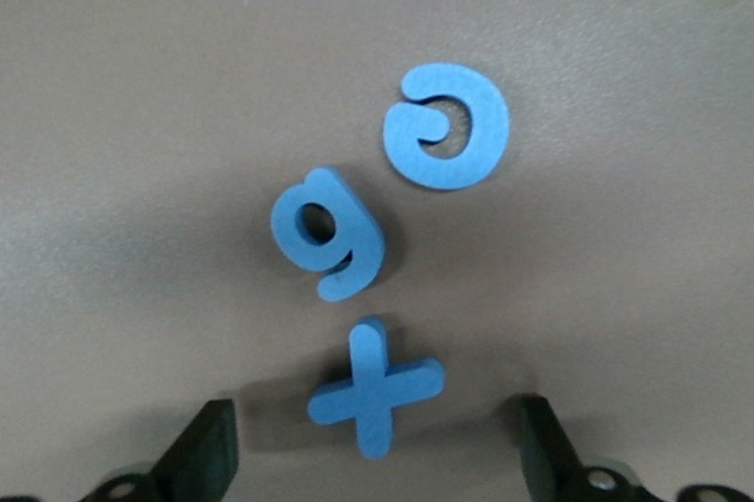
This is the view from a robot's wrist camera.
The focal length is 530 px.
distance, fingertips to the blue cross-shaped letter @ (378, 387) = 26 millimetres
